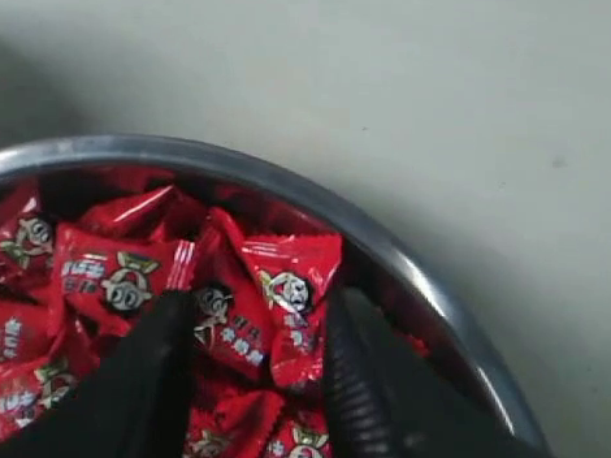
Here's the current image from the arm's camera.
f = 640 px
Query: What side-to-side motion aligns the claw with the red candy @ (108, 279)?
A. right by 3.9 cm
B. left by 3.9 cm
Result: B
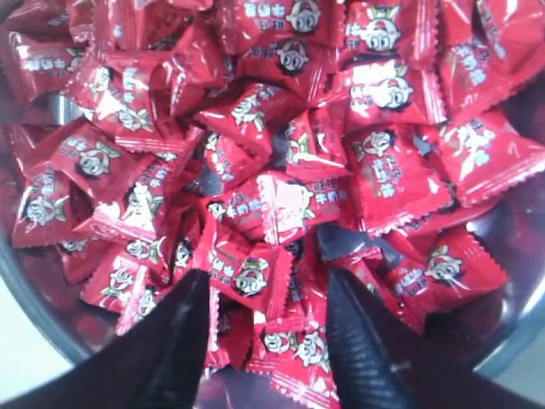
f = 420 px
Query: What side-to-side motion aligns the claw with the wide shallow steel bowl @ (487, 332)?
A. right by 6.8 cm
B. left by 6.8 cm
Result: A
